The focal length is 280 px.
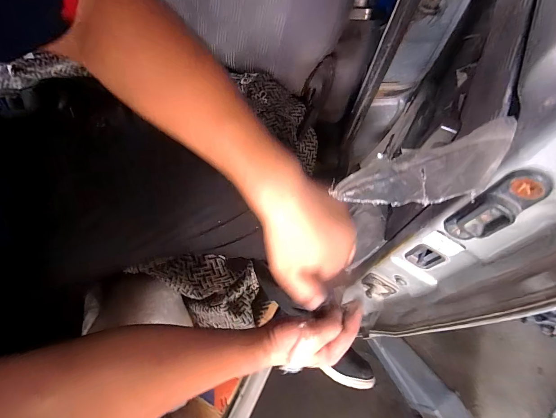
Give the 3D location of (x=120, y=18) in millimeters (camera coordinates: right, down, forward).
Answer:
(-120, -144, 213)

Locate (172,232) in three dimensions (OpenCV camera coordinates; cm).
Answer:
(-12.3, 2.7, 33.0)

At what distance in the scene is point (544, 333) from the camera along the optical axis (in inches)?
52.32

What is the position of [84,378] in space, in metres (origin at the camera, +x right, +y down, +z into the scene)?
(-0.168, 0.146, 0.243)

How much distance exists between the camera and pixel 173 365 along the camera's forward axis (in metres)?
0.293

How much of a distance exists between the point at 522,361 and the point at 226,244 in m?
1.565

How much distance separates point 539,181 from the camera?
16.4cm

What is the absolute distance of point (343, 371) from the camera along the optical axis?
2.166 feet

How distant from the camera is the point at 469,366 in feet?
4.079

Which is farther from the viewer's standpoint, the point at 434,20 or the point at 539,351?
the point at 539,351

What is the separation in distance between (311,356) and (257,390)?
1.483 feet

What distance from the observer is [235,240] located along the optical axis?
1.154 feet

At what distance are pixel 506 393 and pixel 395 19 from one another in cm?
152.8

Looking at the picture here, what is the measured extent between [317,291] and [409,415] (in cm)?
128.4

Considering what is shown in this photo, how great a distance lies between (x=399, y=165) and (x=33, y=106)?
0.402 meters

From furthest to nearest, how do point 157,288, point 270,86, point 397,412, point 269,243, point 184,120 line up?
point 397,412
point 270,86
point 157,288
point 269,243
point 184,120

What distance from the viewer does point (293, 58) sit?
546mm

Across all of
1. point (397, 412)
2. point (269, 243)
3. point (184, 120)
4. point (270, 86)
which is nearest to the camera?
point (184, 120)

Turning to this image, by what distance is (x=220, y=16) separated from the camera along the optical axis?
1.801 ft

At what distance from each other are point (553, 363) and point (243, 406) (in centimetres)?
149.1

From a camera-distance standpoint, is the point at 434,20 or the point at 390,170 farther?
the point at 434,20

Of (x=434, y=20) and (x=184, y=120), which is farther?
(x=434, y=20)

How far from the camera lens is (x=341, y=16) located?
0.485 m
